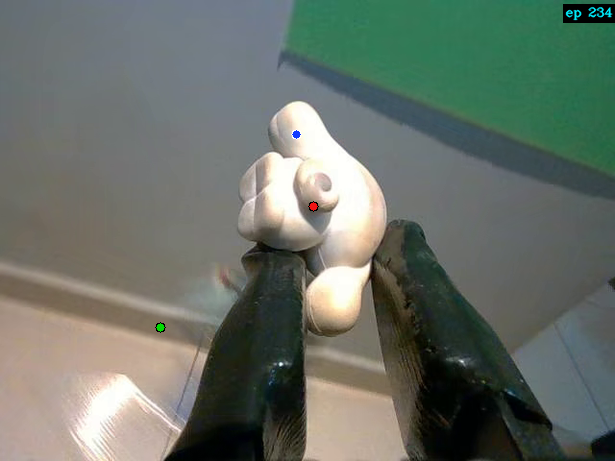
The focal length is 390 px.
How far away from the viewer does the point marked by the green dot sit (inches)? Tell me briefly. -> It's roughly 32.0 inches from the lens.
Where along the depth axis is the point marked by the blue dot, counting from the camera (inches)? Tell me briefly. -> Estimated at 3.8 inches.
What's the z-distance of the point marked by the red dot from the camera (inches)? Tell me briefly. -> About 3.2 inches.
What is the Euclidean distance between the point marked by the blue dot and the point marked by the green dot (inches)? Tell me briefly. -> 32.0 inches or so.
